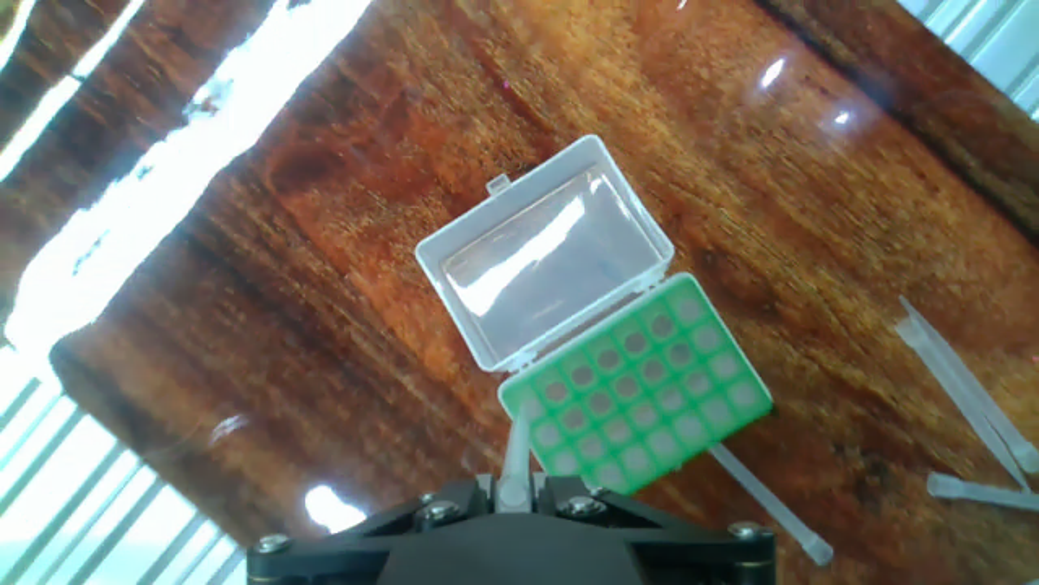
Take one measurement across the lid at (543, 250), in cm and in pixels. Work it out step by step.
Actual span ≈ 15.2 cm
Endpoints: (450, 310), (633, 193)
Span in the image = √((633 - 450)² + (310 - 193)²) = 217 px
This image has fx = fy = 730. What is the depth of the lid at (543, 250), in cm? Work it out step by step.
Depth = focal length × actual span / span in the image = 730 × 15.2 / 217 = 51.1 cm
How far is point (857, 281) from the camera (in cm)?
52.0
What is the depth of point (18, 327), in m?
0.561
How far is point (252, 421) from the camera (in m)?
0.553
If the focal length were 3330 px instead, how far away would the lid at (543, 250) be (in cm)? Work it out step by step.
Depth = focal length × actual span / span in the image = 3330 × 15.2 / 217 = 233.3 cm
